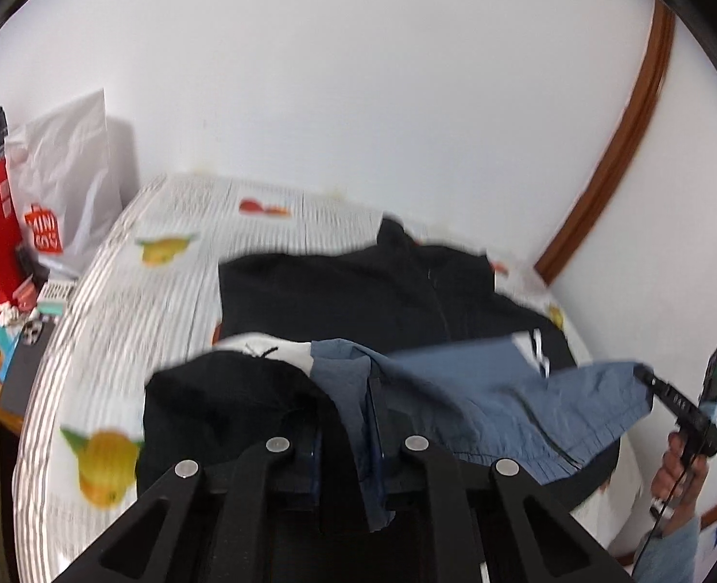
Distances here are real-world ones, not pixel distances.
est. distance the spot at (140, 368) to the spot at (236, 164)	37.8cm.
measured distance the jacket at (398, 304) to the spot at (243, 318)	18.5cm.
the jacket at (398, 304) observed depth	35.8cm.
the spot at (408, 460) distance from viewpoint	7.1cm.
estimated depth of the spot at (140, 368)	18.9cm.
